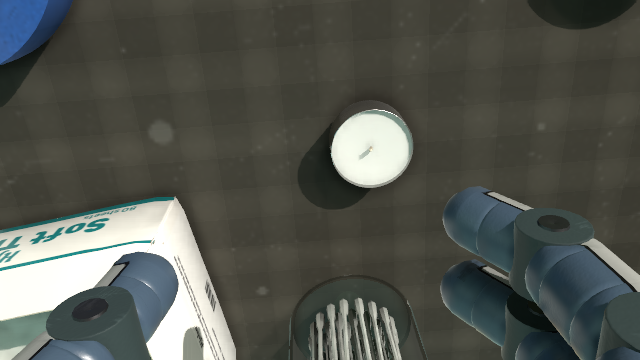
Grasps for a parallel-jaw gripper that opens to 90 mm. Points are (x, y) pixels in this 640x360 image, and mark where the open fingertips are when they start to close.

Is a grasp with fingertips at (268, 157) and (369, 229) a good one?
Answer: No

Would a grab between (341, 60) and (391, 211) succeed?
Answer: Yes

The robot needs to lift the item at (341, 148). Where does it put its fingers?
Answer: [[309, 163], [429, 117]]

